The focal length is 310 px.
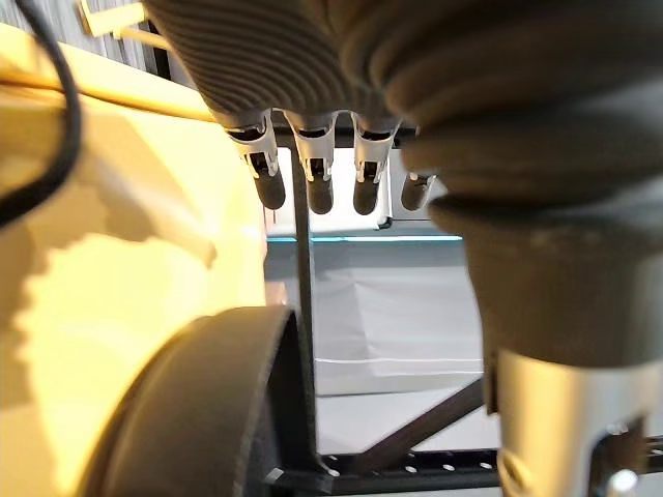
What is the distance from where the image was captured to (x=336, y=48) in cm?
6.4

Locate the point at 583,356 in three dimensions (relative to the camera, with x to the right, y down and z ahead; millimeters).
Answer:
(39, 16, 49)

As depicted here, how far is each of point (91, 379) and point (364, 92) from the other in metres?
0.102

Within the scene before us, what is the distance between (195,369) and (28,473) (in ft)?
0.155

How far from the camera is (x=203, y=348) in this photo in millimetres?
118

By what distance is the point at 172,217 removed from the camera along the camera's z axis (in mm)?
122

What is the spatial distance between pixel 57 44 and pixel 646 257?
0.122m

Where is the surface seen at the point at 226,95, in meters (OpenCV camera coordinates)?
(-0.031, -0.045, 0.086)

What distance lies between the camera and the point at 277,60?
0.232 ft

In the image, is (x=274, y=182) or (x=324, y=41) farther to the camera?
(x=274, y=182)

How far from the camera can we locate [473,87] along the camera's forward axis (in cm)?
4.8

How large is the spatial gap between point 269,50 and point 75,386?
0.301 feet

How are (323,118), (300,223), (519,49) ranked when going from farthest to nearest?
(300,223)
(323,118)
(519,49)

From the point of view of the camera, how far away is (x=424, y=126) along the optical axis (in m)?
0.062

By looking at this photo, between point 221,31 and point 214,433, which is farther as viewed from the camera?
point 214,433

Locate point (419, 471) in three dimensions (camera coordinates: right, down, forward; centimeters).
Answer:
(12.0, 32.4, 47.1)

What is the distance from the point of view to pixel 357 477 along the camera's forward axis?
0.465 m

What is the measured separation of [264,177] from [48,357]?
0.100 meters

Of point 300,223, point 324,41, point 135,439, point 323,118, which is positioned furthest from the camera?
point 300,223

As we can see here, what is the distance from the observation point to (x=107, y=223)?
0.086 meters

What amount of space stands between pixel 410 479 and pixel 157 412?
1.621 feet

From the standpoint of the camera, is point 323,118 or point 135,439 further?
point 323,118

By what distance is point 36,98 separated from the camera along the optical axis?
65 millimetres
